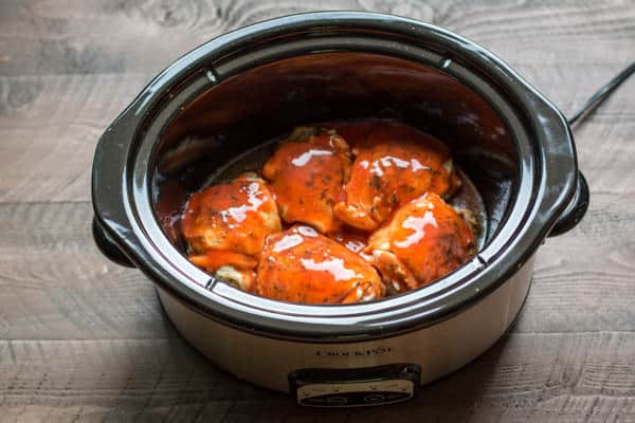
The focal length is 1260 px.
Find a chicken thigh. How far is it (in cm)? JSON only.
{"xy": [314, 270], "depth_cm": 99.9}
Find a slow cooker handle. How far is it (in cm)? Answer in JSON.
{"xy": [573, 208], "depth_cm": 96.4}
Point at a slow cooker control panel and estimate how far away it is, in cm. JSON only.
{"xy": [355, 385], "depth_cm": 97.4}
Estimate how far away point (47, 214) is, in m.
1.166
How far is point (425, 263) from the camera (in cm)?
100.6
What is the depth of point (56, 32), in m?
1.327
